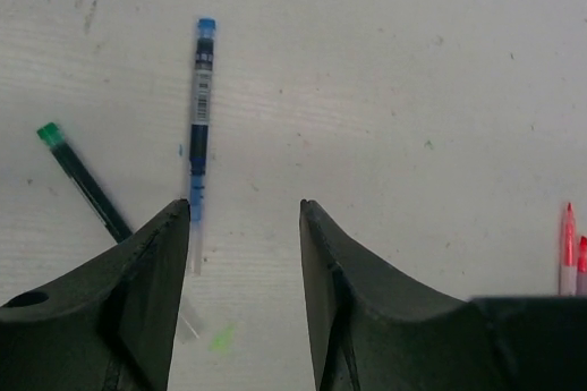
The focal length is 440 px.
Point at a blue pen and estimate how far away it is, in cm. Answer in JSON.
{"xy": [207, 26], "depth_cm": 24.2}
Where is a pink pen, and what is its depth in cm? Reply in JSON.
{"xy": [567, 275], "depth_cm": 31.8}
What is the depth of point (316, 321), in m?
0.10
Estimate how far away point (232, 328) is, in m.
0.26
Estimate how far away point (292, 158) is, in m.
0.26
